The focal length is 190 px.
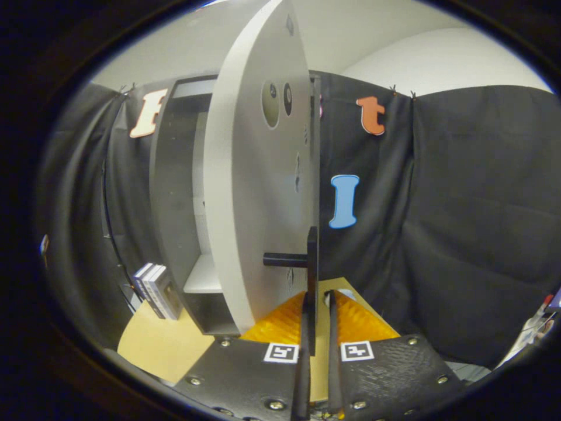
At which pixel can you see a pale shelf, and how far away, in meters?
(203, 278), 0.499 meters

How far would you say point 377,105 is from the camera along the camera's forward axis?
874mm

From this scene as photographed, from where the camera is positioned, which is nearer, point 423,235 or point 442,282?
point 442,282

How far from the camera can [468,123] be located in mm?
500

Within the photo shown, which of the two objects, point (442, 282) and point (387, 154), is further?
point (387, 154)

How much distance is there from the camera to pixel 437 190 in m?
0.770

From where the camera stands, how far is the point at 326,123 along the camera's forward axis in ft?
2.810

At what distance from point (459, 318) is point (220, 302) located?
3.906 feet

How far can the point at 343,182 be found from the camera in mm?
940

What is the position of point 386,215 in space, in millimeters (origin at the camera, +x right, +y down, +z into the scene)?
(632, 31, 1024)

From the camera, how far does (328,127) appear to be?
2.834 ft

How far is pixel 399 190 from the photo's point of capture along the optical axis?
3.287 ft

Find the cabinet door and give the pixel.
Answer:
(262, 193)

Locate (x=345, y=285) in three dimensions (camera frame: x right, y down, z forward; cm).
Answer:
(35.7, 49.8, 98.5)

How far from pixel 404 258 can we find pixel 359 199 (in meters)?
0.578

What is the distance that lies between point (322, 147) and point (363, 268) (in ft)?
2.883

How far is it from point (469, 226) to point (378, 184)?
585mm

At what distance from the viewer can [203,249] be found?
27.26 inches

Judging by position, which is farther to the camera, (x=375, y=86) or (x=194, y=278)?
(x=375, y=86)

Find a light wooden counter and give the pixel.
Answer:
[163,345]
